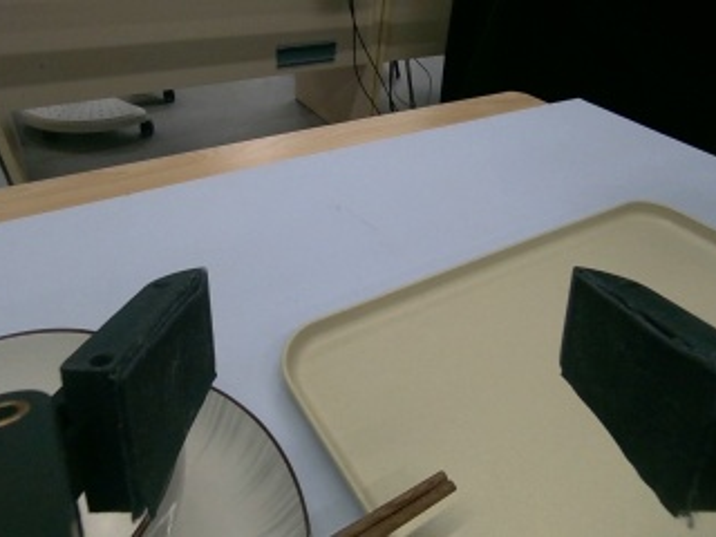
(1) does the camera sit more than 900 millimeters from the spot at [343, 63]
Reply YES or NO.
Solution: YES.
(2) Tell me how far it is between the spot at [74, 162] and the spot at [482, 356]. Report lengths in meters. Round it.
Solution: 1.64
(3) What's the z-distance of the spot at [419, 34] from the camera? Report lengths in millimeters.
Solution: 1574
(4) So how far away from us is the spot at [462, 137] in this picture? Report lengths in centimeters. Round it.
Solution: 54
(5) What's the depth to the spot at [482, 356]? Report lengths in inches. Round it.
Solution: 12
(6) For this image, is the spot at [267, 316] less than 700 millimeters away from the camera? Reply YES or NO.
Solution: YES.
